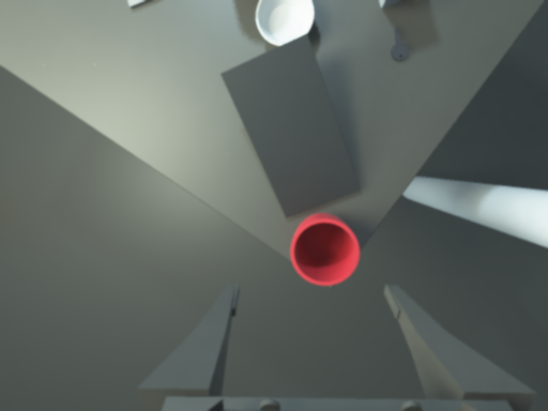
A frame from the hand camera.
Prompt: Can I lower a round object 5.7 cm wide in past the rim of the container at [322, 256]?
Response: yes

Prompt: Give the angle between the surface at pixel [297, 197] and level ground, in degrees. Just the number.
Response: 17

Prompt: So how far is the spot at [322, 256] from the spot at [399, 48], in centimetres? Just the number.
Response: 32.7

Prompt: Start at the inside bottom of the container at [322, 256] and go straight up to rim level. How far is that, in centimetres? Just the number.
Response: 9.1

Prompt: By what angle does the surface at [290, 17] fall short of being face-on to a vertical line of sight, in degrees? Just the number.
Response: 0

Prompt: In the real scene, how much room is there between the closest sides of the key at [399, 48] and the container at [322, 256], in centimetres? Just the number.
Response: 24.3

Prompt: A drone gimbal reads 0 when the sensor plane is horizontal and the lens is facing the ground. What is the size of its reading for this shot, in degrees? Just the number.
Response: 10

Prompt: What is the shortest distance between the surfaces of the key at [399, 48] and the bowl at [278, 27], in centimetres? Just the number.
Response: 12.0

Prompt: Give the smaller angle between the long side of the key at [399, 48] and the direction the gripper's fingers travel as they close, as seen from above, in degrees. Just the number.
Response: 80

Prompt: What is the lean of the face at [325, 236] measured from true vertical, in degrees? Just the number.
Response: 90

